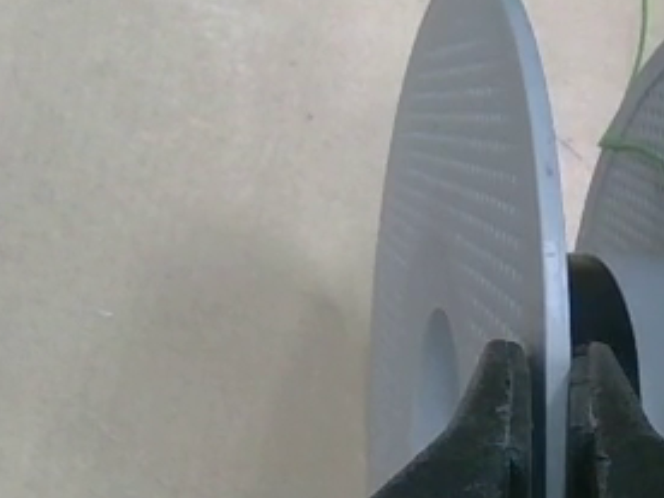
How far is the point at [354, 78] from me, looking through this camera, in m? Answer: Around 0.360 m
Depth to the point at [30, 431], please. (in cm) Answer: Around 30.7 cm
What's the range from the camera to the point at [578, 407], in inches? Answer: Around 4.5 in
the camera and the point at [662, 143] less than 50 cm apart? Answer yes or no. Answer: Yes
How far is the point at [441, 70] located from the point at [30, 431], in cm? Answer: Around 17.1 cm
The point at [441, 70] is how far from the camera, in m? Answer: Around 0.197 m
